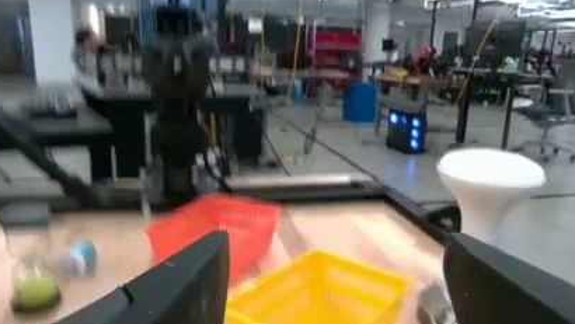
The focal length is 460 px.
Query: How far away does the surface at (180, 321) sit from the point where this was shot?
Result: 7 cm
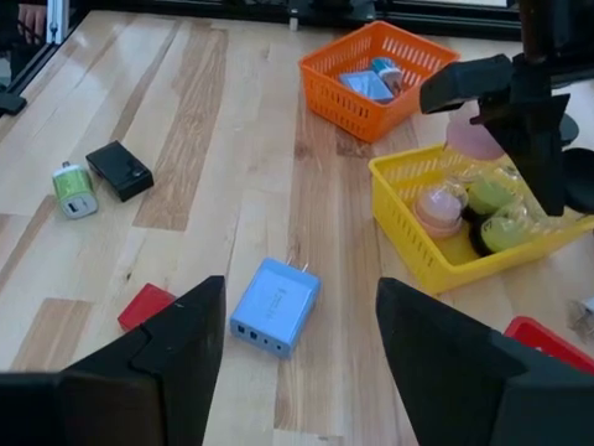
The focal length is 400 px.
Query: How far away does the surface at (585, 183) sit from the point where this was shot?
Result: 26 cm
